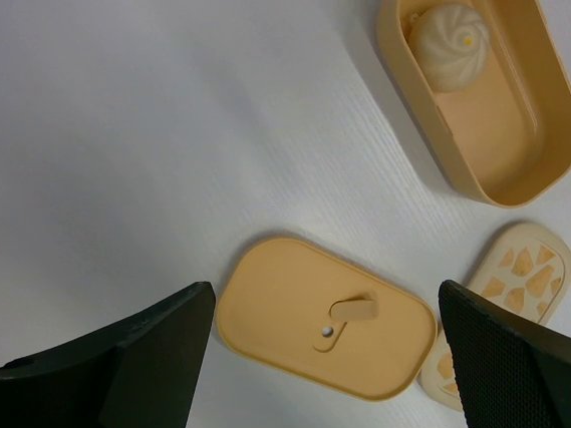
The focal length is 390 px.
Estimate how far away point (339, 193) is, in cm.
30.2
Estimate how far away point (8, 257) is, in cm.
25.3
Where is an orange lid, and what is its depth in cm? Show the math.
Position in the image: (298, 311)
Edges: (299, 375), (353, 267)
Span in the image = √((353 − 299)² + (375 − 267)²) = 121 px
Real span ≈ 10.1 cm
Distance from the camera = focal length × real span / span in the image = 390 × 10.1 / 121 = 32.6 cm
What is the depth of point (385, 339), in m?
0.337
